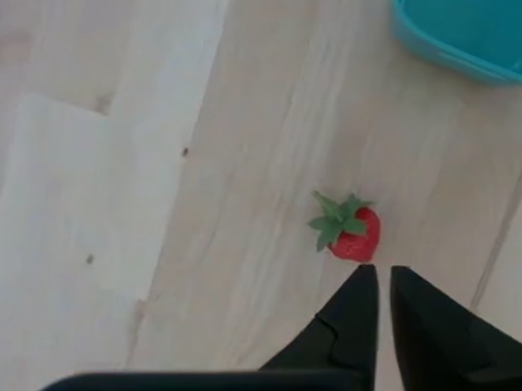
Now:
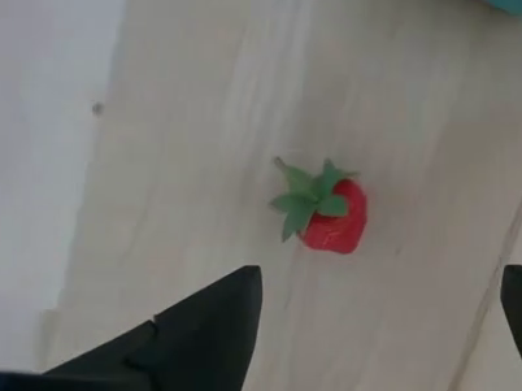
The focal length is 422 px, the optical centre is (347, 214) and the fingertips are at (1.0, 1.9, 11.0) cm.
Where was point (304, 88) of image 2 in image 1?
[335, 140]
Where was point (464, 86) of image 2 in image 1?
[454, 139]
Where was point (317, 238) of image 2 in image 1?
[343, 250]
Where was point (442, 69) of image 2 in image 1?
[438, 127]
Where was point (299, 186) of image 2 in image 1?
[330, 211]
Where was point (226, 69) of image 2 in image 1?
[278, 125]
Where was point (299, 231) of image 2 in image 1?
[330, 245]
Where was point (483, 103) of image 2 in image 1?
[470, 152]
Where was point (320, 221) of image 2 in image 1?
[346, 237]
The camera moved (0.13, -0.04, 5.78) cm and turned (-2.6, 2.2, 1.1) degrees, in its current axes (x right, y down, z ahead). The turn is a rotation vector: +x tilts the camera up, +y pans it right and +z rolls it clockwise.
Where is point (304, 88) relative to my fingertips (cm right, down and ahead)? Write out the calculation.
In image 1: (335, 140)
Lens distortion: small
With the camera's turn undone = (335, 140) rotated by (2.6, -2.2, -1.1) degrees = (317, 120)
Parallax in y = 120 - 88 = 32 px
Pixels from centre = 120 - 214 = -94 px
Depth = (focal length · move down - pixels from centre · move ahead) / parallax = (422 · (-0.04) - (-94) · 5.78) / 32 = (-16.88 - (-543.32)) / 32 = 526.44 / 32 = 16.5 cm
Right of the camera = (x - centre x) · depth / focal length = (304 - 347) · 16.5 / 422 = -1.7 cm
Down from the camera = (y - centre y) · depth / focal length = (88 - 214) · 16.5 / 422 = -4.9 cm
Offset = (right, down, depth) - fingertips = (-1.7, -4.9, 16.5) - (1.0, 1.9, 11.0) = (-2.7, -6.8, 5.5) cm
Would the fingertips close on that exact spot? no
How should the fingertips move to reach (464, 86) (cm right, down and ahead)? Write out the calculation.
In image 1: (454, 139)
Lens distortion: small
With the camera's turn undone = (454, 139) rotated by (2.6, -2.2, -1.1) degrees = (436, 118)
Parallax in y = 118 - 86 = 32 px
Pixels from centre = 118 - 214 = -96 px
Depth = (focal length · move down - pixels from centre · move ahead) / parallax = (422 · (-0.04) - (-96) · 5.78) / 32 = (-16.88 - (-554.88)) / 32 = 538 / 32 = 16.8 cm
Right of the camera = (x - centre x) · depth / focal length = (464 - 347) · 16.8 / 422 = 4.7 cm
Down from the camera = (y - centre y) · depth / focal length = (86 - 214) · 16.8 / 422 = -5.1 cm
Offset = (right, down, depth) - fingertips = (4.7, -5.1, 16.8) - (1.0, 1.9, 11.0) = (3.7, -7.0, 5.8) cm
Would the fingertips close on that exact spot? no
